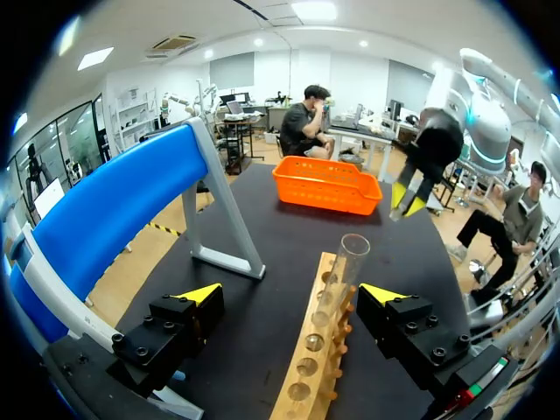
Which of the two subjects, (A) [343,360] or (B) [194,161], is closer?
(B) [194,161]

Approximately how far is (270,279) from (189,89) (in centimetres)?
604.2

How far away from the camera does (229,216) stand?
24.9 centimetres

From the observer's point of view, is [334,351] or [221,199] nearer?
[334,351]

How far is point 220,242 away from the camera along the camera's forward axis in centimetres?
39.7

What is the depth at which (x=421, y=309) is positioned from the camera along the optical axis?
0.068m

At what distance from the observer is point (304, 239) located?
413 mm

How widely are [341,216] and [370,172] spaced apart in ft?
8.457

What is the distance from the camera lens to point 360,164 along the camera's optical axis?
2.268 metres

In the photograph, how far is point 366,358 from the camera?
0.678 ft

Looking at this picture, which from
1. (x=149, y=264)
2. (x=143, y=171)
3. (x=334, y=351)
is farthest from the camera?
(x=149, y=264)

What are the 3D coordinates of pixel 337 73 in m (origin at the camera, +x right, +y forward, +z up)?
(1.251, 3.604, 3.795)

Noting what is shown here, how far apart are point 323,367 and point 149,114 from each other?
5.215m

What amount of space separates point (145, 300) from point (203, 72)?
21.983ft

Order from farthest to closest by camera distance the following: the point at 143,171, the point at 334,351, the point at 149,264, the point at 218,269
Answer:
the point at 149,264 > the point at 218,269 > the point at 334,351 > the point at 143,171

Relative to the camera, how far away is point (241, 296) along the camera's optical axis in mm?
297

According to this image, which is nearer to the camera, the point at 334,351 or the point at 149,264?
the point at 334,351

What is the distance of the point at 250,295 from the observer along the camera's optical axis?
11.84 inches

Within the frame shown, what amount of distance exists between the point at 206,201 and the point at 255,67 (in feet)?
15.311

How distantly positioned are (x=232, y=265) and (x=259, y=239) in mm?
98

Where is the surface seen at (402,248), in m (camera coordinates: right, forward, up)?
(0.276, 0.387, -0.072)

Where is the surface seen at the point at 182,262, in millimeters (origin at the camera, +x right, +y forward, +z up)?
(-227, 342, -94)

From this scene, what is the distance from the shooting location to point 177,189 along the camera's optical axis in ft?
0.544
